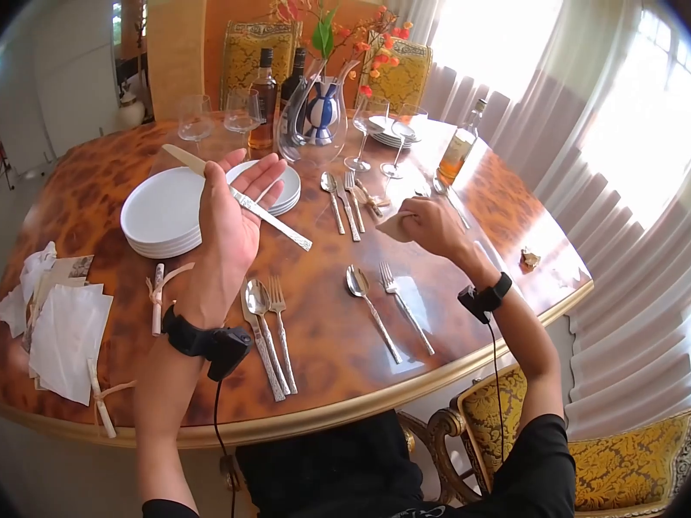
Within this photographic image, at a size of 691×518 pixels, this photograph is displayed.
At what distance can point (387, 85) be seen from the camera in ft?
4.517

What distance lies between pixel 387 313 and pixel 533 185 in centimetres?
259.8

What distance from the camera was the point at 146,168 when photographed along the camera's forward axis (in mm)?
565

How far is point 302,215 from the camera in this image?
0.580m

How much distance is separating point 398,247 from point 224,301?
40.7 centimetres

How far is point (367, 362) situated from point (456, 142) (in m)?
0.695

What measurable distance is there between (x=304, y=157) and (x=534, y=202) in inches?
37.91

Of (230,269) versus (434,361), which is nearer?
(230,269)

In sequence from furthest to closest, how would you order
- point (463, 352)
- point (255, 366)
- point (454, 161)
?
point (454, 161), point (463, 352), point (255, 366)

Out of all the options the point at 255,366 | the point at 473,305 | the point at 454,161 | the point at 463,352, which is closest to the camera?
the point at 255,366

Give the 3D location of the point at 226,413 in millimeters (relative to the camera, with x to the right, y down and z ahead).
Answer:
(-167, 219, 302)

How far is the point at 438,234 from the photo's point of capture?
1.248 ft

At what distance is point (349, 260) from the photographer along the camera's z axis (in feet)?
1.710

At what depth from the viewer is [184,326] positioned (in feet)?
0.733

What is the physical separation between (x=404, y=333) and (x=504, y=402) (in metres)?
0.557

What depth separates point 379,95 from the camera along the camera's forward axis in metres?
1.400

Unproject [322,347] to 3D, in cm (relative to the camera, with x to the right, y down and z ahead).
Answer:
(-3.6, 13.9, 40.3)

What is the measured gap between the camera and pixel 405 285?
503 mm

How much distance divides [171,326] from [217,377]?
0.079 metres

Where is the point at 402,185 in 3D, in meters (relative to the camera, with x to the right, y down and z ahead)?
(0.161, -0.206, 0.719)

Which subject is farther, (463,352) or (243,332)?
(463,352)

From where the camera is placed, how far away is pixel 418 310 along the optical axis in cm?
47.7
